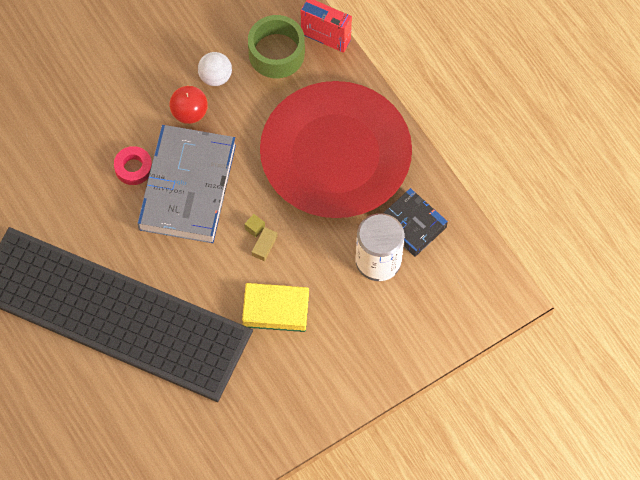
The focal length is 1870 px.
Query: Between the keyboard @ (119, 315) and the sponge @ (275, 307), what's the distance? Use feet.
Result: 0.8
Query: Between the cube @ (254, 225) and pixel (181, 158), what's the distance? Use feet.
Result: 0.6
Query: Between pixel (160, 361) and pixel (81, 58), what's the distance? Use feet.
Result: 1.9
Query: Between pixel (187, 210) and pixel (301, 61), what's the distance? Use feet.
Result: 1.1
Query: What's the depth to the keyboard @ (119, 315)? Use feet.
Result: 9.7
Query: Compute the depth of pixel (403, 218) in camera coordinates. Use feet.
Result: 9.9
